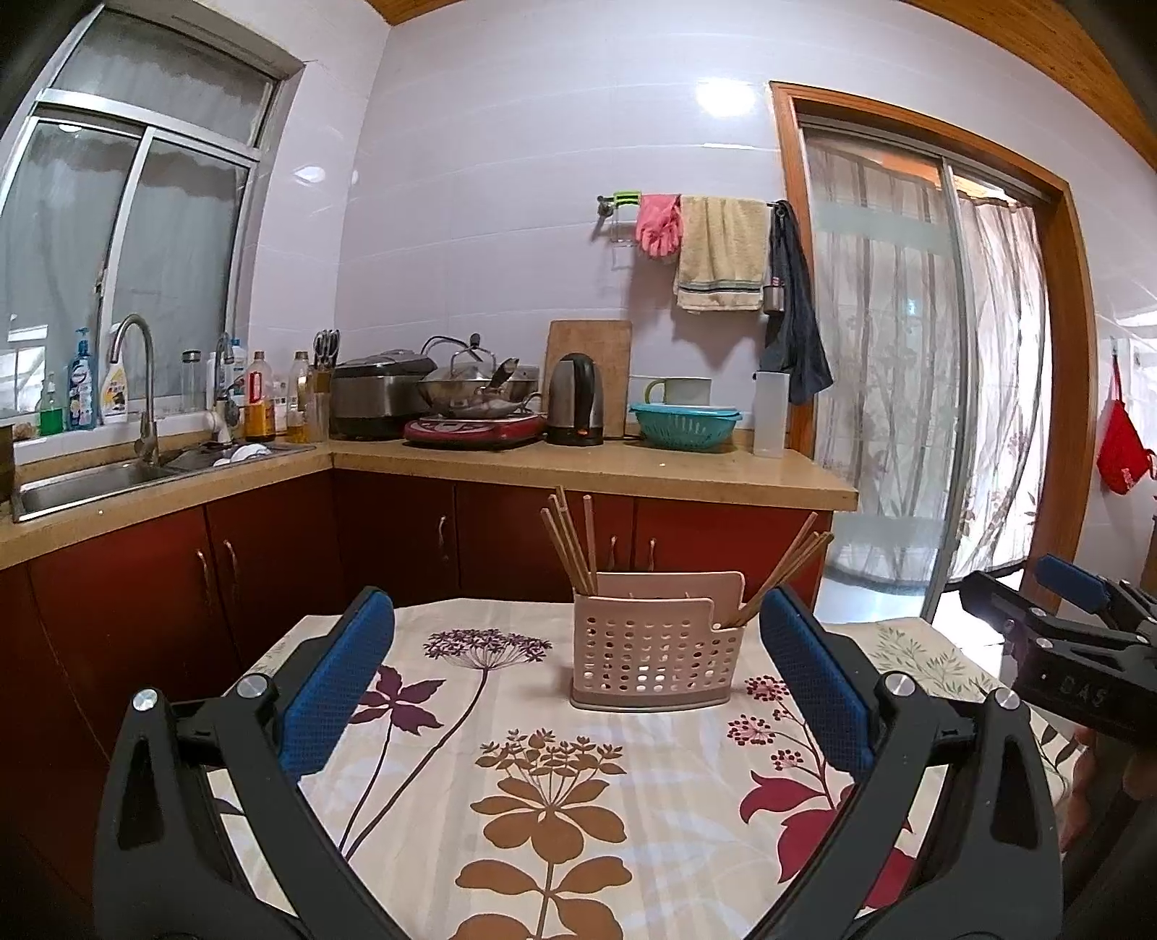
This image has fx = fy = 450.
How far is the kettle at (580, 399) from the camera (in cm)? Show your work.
True size ≈ 13.4 cm
Edges: (549, 399), (602, 399)
Size in pixels = 602 - 549 = 53 px
Distance from the camera = focal length · true size / size in pixels = 450 · 13.4 / 53 = 113.8 cm
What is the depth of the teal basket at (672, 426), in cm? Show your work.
True size ≈ 22.7 cm
Edges: (640, 425), (732, 430)
Size in pixels = √((732 - 640)² + (430 - 425)²) = 92 px
Distance from the camera = focal length · true size / size in pixels = 450 · 22.7 / 92 = 111.0 cm
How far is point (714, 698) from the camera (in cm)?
43.6
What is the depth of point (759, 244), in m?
1.075
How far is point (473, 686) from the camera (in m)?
0.461
